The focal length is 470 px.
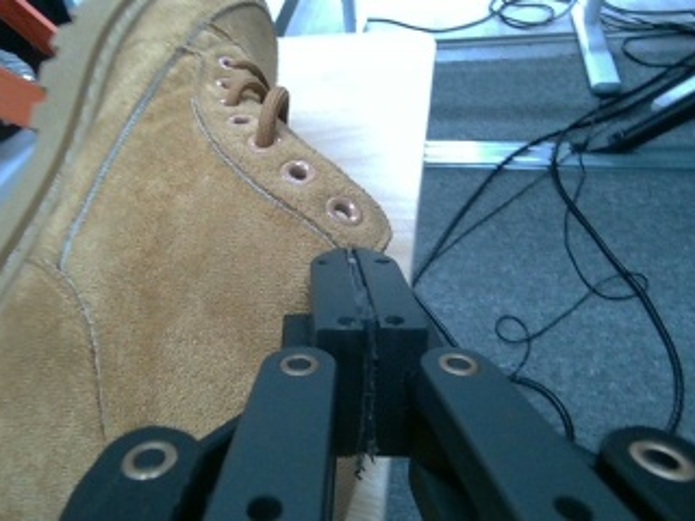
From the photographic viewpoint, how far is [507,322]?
926mm

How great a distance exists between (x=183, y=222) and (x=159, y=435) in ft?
0.289

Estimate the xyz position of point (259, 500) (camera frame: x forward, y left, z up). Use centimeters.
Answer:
(4.9, 0.9, -2.5)

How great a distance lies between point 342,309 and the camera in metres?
0.090

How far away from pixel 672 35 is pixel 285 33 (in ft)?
4.037

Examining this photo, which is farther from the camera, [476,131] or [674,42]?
[674,42]

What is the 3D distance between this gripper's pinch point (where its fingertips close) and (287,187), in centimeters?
4.2

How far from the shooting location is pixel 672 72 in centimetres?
131.4

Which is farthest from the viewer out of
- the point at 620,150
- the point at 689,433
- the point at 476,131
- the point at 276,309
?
the point at 476,131

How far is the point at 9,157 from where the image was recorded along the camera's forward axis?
1.030 feet

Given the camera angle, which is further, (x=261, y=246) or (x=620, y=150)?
(x=620, y=150)

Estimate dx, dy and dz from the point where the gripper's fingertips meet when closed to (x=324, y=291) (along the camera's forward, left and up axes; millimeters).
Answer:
(-16, 4, 0)

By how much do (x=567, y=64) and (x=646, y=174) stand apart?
1.628ft

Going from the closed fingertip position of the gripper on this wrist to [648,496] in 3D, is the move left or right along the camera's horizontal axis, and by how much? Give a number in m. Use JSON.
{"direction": "right", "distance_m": 0.033}

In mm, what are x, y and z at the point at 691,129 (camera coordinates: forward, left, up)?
(1177, -809, 311)

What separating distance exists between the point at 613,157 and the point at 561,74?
0.377 m

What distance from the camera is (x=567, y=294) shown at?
947 mm

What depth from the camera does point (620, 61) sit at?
139.1 cm

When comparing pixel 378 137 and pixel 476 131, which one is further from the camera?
pixel 476 131

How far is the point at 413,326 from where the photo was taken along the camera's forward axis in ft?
0.277

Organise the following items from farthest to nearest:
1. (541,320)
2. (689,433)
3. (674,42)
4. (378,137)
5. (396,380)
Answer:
(674,42), (541,320), (689,433), (378,137), (396,380)

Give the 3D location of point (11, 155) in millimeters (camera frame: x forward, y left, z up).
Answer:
(315, 239, 75)

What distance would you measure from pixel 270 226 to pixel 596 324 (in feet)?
3.005

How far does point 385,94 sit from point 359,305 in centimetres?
26.6

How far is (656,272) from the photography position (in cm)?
95.3

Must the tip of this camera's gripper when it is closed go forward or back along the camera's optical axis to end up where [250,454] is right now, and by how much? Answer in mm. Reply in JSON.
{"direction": "back", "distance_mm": 58}

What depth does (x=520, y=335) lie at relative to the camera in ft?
2.974
